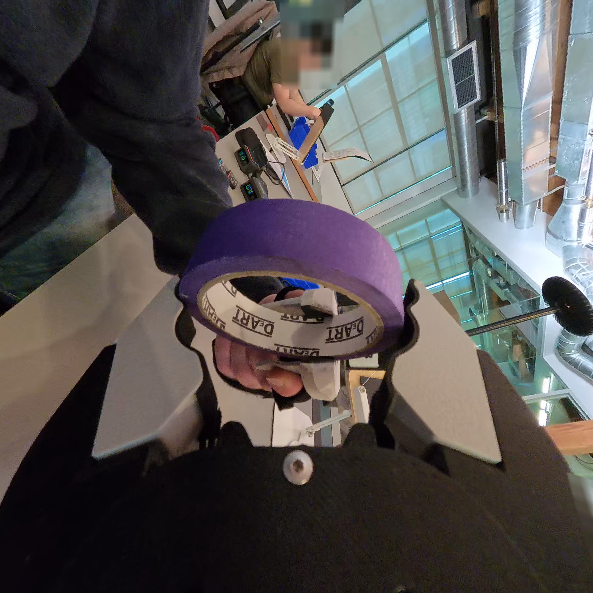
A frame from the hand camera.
**Question:** What's the depth to the surface at (564, 261), in centimeters? Return JSON.
**Answer:** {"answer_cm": 278}

**Question:** Work out how far the surface at (9, 178) is from the camera's viewpoint. (Unit: centimeters) Return JSON.
**Answer:** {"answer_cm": 22}

**Question:** what depth is the surface at (234, 82) at
(Unit: centimeters) Return JSON.
**Answer:** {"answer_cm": 182}

